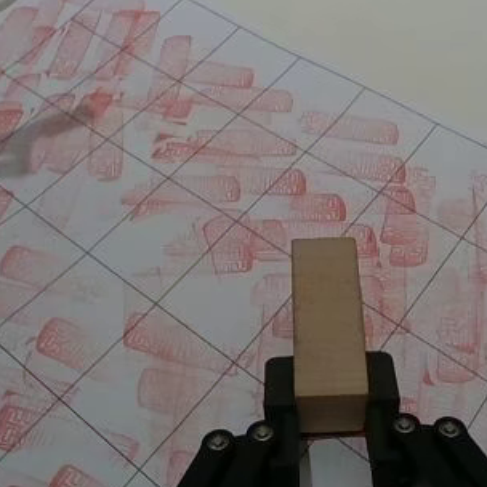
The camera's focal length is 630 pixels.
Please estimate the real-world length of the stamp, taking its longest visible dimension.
5.4 centimeters.
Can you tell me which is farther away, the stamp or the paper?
The paper.
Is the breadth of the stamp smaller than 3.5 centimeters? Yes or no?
Yes.
